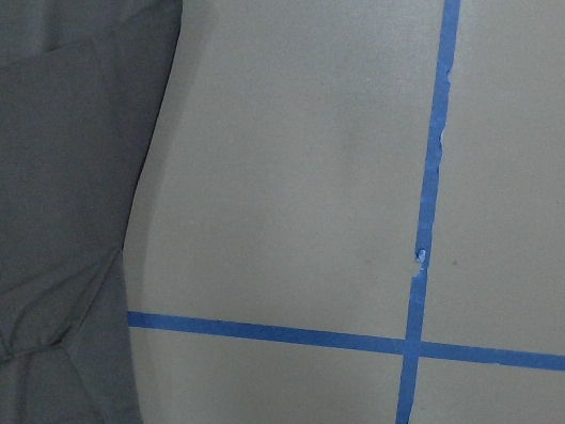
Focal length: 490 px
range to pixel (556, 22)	304 mm
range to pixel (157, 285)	319 mm
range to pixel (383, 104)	311 mm
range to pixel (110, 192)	319 mm
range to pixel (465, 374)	307 mm
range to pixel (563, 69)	303 mm
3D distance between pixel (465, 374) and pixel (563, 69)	201 mm
